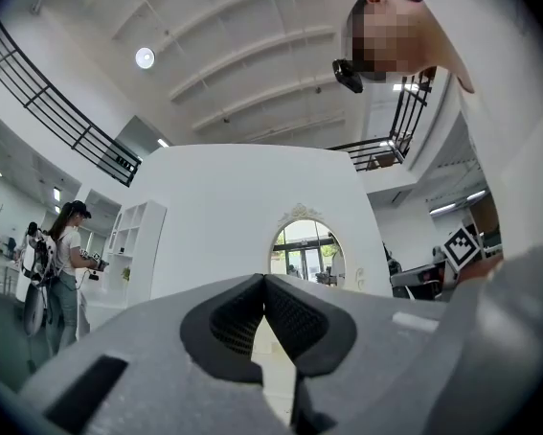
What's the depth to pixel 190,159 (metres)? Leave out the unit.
1.80
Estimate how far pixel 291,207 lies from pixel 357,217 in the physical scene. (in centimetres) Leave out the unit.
45
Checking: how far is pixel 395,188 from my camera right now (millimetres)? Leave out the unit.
2325
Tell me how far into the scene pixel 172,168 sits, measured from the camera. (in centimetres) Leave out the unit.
191
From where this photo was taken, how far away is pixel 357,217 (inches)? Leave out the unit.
34
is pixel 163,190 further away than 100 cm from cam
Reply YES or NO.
YES
